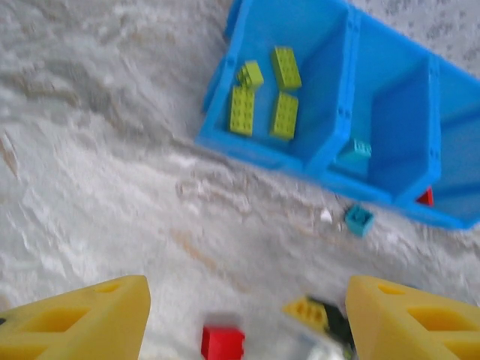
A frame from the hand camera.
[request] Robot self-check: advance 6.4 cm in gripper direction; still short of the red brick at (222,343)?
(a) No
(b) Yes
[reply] (b) Yes
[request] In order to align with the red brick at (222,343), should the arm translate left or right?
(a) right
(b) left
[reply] (b) left
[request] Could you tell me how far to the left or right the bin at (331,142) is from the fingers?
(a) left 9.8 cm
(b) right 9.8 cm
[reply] (b) right 9.8 cm
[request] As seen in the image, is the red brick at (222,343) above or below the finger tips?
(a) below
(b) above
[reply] (a) below
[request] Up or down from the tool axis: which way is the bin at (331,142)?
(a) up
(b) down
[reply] (b) down
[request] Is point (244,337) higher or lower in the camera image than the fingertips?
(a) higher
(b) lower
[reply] (b) lower
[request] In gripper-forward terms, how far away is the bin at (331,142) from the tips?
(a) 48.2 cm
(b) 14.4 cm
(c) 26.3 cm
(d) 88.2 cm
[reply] (c) 26.3 cm
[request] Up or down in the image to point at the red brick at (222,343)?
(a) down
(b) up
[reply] (a) down
